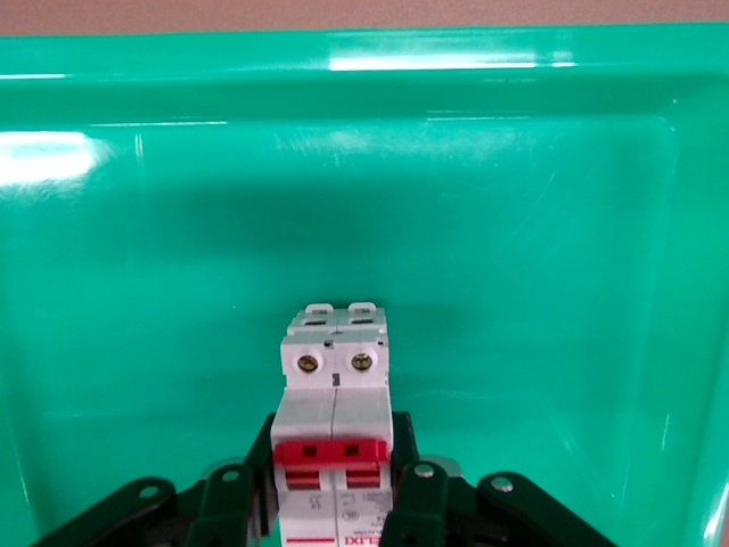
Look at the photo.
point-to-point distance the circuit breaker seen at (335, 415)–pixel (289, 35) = 4.7 inches
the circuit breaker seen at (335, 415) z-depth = 5.5 inches
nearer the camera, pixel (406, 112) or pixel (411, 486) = pixel (411, 486)
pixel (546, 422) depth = 8.0 inches
